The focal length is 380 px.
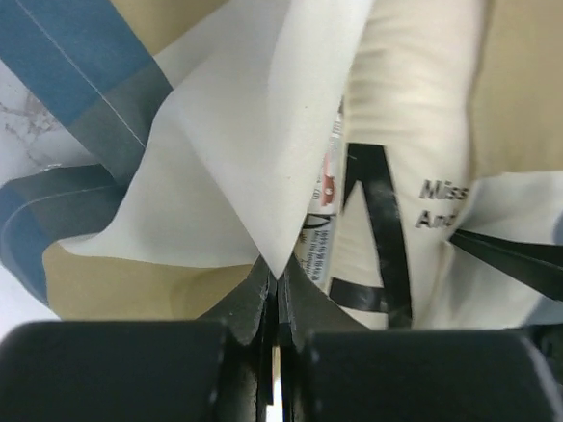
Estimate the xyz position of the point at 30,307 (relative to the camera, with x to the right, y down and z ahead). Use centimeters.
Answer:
(-14.9, 5.7, 22.1)

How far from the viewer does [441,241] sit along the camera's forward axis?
0.21m

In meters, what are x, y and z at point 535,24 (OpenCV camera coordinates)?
(0.128, -0.094, 0.188)

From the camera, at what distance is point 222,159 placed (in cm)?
15.3

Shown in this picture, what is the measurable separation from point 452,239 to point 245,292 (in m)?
0.16

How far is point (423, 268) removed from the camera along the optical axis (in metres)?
0.21

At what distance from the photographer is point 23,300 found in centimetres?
21.9

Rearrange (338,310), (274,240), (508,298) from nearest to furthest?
1. (338,310)
2. (274,240)
3. (508,298)

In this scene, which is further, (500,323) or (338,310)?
(500,323)

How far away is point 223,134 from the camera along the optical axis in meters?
0.15

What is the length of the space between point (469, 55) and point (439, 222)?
85 mm

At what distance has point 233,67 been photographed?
15.7 centimetres

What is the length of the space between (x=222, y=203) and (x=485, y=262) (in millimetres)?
153

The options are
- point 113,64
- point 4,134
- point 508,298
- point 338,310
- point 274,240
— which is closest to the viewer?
point 338,310

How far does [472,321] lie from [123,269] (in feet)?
0.68

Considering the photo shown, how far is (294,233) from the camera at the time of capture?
0.445 feet

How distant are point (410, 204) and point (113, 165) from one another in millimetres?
153

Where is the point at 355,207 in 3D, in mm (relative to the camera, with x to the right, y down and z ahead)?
(38, -2, 194)

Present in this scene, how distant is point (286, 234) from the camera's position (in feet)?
0.44

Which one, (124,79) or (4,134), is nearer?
(124,79)

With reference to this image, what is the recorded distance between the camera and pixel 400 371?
32 millimetres

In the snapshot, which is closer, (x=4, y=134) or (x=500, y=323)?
(x=4, y=134)

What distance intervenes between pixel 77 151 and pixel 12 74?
0.05 meters
